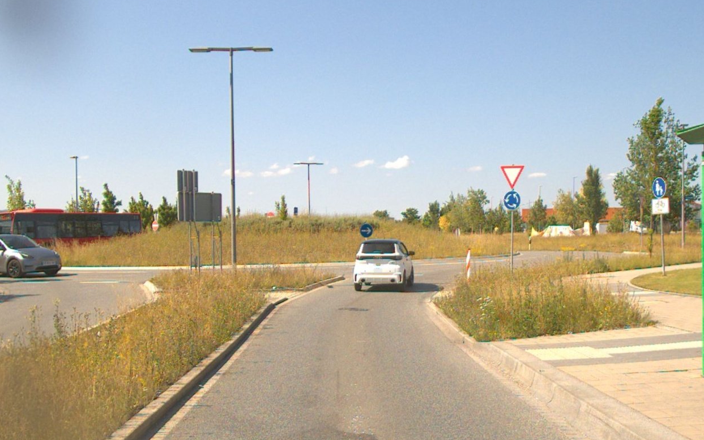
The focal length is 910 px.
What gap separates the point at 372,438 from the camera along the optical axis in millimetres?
7458

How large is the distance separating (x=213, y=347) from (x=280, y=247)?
2927cm

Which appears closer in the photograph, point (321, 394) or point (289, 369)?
point (321, 394)

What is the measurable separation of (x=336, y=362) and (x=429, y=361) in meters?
1.32

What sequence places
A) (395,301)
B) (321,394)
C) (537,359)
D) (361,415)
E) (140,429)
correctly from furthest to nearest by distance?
1. (395,301)
2. (537,359)
3. (321,394)
4. (361,415)
5. (140,429)

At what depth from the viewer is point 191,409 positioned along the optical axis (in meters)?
8.83

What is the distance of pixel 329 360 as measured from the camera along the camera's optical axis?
41.6ft

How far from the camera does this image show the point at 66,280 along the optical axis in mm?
33861

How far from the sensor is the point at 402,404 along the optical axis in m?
9.15

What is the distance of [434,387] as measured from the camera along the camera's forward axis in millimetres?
10271

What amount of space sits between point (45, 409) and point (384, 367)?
5.69m

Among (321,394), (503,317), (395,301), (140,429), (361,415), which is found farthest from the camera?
(395,301)

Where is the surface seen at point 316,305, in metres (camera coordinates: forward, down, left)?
(22.26, 1.99, 0.87)

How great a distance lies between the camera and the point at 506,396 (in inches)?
380

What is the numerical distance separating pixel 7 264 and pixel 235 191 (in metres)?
12.6

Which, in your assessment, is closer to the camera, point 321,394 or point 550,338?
point 321,394

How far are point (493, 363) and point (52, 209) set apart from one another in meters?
49.8

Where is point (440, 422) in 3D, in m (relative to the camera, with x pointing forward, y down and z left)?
(8.29, 1.76, -0.80)

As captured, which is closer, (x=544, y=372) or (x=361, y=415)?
(x=361, y=415)

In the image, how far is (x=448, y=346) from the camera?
14.5m

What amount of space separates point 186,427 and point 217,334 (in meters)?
6.62

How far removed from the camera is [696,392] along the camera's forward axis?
27.3ft

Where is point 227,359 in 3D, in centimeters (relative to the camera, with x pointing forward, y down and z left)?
(1275, 187, 173)
